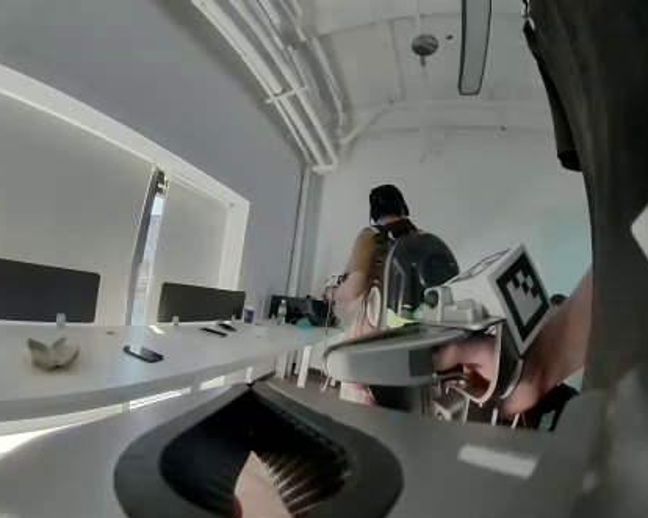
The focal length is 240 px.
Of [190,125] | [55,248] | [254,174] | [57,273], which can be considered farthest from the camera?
[254,174]

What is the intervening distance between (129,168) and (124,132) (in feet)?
0.736

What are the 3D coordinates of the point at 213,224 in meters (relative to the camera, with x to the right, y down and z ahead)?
(-0.881, -0.294, 1.766)

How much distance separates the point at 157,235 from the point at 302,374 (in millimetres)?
1537

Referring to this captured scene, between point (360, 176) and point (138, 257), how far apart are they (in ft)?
10.325

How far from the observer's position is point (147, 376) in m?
0.486

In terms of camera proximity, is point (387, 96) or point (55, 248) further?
point (387, 96)

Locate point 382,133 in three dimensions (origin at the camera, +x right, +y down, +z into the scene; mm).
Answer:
(948, -1865, 3473)

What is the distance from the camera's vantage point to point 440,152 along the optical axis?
3265 millimetres

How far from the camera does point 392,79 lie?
259.8 centimetres

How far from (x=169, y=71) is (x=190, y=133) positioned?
0.440 metres

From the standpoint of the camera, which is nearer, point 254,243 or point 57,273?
point 57,273

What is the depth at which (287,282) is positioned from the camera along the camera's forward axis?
2.856 metres

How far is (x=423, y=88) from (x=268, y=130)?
1993 mm

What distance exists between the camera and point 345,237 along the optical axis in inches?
133.12

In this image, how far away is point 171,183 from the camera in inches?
52.13

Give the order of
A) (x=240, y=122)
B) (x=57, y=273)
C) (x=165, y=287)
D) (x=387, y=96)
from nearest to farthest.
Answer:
(x=57, y=273) → (x=165, y=287) → (x=240, y=122) → (x=387, y=96)

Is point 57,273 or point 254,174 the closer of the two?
point 57,273

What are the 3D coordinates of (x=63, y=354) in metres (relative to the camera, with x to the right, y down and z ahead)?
(-0.672, 0.260, 0.351)

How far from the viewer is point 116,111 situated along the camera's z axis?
29.74 inches

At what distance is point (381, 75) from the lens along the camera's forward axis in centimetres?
257.4

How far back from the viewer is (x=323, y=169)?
335.1 centimetres

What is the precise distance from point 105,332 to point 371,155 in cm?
376.5
